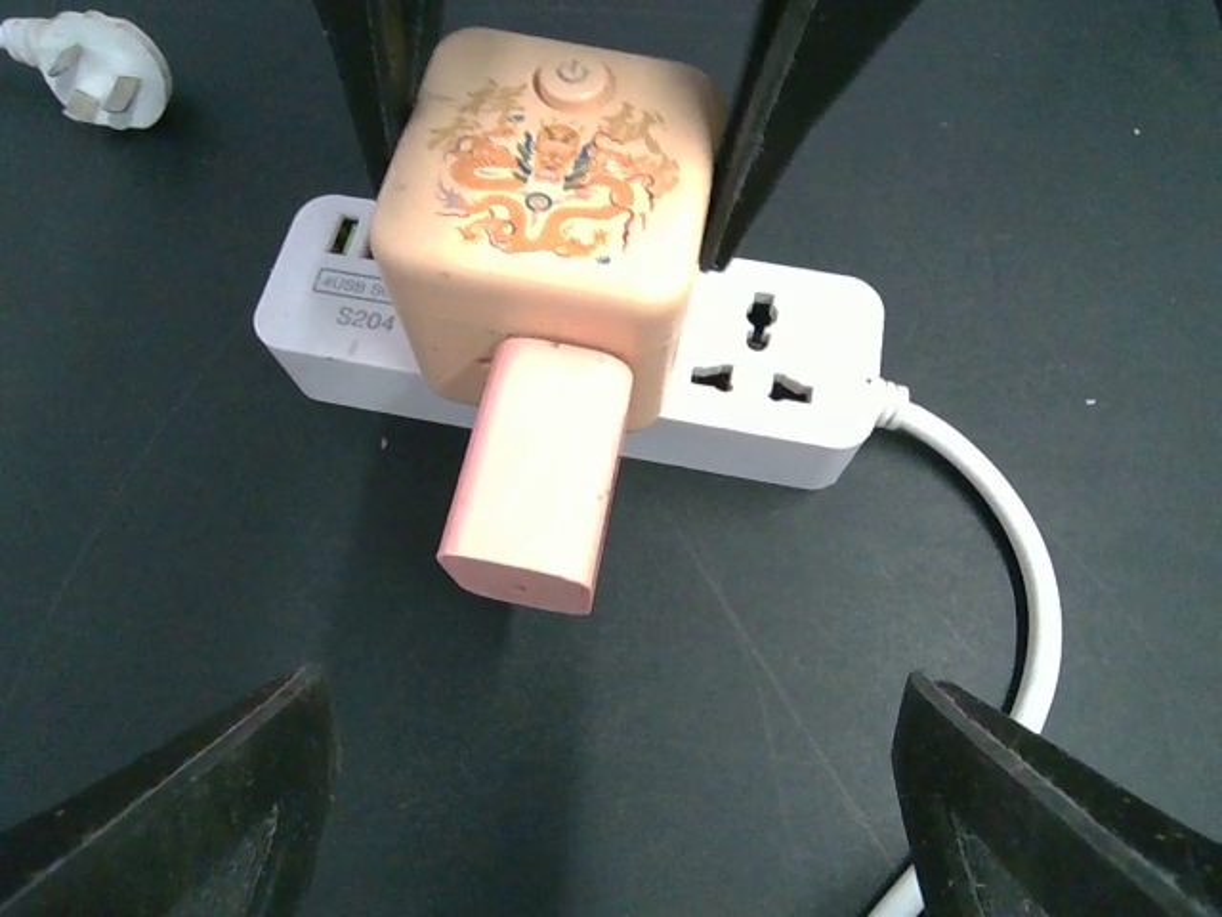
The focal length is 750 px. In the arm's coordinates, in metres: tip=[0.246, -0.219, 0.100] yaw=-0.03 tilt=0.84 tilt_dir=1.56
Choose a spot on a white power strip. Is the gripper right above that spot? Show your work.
White power strip: at (770, 390)
Spot straight below the gripper: (628, 747)
Offset right in the image ≈ 0.036 m
Offset up in the image ≈ 0.082 m
Image right, in the arm's axes = (cos(yaw), sin(yaw)) = (cos(-0.03), sin(-0.03)) = (1.000, -0.030)
Image up, in the arm's axes = (-sin(yaw), cos(yaw)) = (0.030, 1.000)
Move = offset right × image right + offset up × image up = 0.036 × (1.000, -0.030) + 0.082 × (0.030, 1.000) = (0.038, 0.081) m
New position = tip + move = (0.246, -0.219) + (0.038, 0.081) = (0.284, -0.138) m
Distance to move = √(0.038² + 0.081²) = 0.089 m
Lined up (within 0.02 m)? 0.089 ≥ 0.02, so no
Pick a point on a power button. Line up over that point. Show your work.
Power button: at (575, 85)
Spot straight below the gripper: (628, 747)
Offset right in the image ≈ -0.008 m
Offset up in the image ≈ 0.107 m
Image right, in the arm's axes = (cos(yaw), sin(yaw)) = (cos(-0.03), sin(-0.03)) = (1.000, -0.030)
Image up, in the arm's axes = (-sin(yaw), cos(yaw)) = (0.030, 1.000)
Move = offset right × image right + offset up × image up = -0.008 × (1.000, -0.030) + 0.107 × (0.030, 1.000) = (-0.005, 0.107) m
New position = tip + move = (0.246, -0.219) + (-0.005, 0.107) = (0.241, -0.112) m
Distance to move = √((-0.005)² + 0.107²) = 0.107 m
Lined up before the move (within 0.02 m)? 0.107 ≥ 0.02, so no
